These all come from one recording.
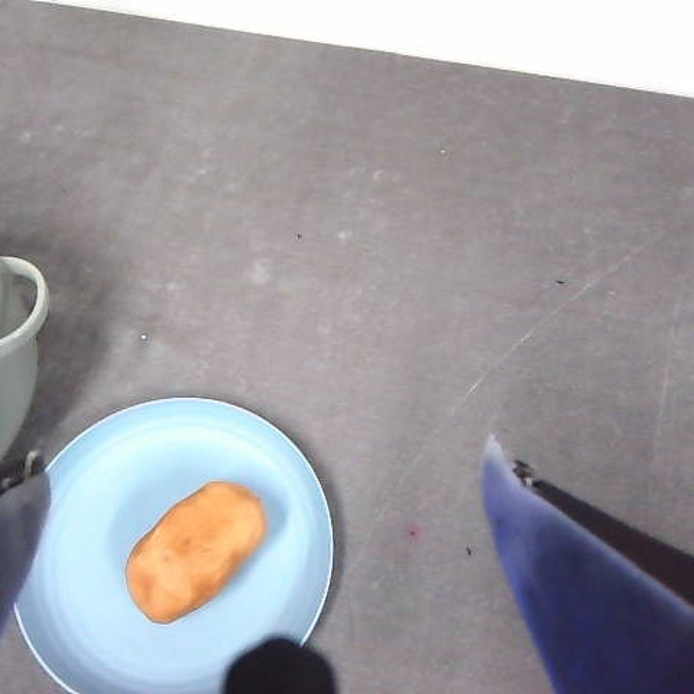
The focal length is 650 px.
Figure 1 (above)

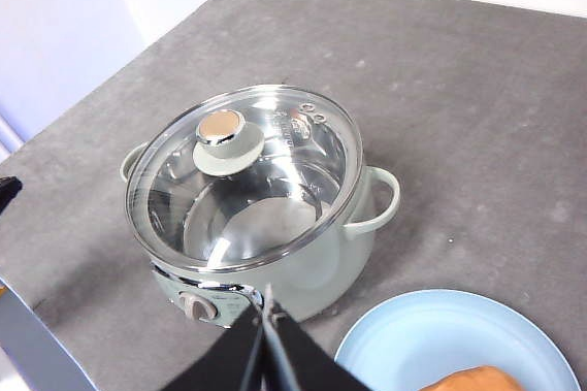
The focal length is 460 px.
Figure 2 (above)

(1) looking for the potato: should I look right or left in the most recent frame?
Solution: Right
